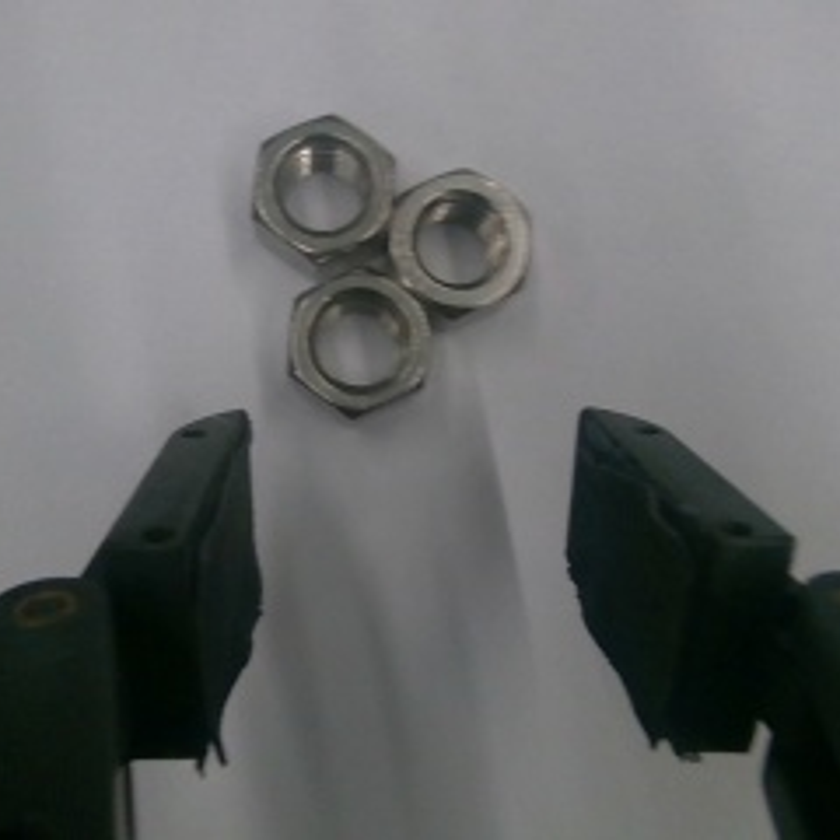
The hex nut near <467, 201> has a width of 2cm.
